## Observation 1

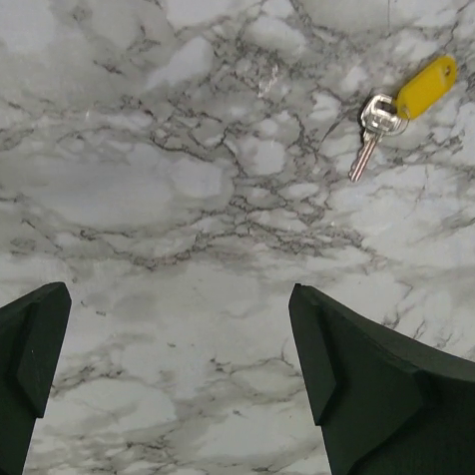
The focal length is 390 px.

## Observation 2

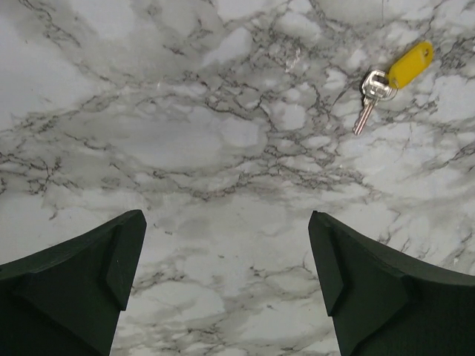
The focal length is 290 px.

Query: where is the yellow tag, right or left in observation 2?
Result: Right
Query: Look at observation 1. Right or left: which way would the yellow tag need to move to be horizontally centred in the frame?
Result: Left
